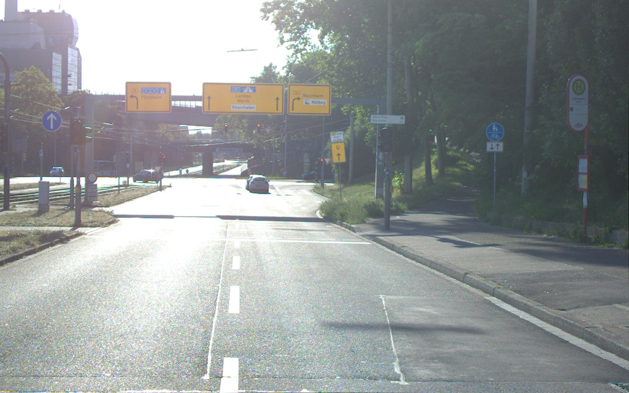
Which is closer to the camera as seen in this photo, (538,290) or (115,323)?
(115,323)

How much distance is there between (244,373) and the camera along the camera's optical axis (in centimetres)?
859

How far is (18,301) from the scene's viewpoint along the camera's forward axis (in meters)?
13.0

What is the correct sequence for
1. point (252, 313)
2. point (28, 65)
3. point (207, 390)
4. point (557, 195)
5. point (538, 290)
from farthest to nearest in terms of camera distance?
point (28, 65), point (557, 195), point (538, 290), point (252, 313), point (207, 390)

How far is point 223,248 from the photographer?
23251 millimetres

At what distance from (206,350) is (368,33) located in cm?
5696

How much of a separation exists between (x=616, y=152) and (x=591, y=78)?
503cm

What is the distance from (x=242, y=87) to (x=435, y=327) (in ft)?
168

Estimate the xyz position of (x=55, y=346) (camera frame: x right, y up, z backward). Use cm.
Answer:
(-222, -133, -973)

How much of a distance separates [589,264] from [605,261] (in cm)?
76

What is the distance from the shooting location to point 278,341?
405 inches

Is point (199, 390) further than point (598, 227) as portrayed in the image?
No

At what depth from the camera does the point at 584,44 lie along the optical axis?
2806cm

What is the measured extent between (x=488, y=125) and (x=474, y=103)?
2.78 feet

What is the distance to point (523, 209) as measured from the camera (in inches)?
1287

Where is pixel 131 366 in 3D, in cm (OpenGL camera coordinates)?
(-142, -135, -880)

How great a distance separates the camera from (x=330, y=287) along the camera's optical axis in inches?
618

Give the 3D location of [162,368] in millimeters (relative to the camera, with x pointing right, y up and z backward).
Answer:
(-1169, -1366, -8758)

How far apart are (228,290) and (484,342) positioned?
4918 mm

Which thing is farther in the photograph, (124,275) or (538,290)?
(124,275)

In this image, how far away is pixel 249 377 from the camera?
8479mm

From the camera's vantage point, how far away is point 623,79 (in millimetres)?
25998

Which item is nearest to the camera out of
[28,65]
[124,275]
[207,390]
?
[207,390]
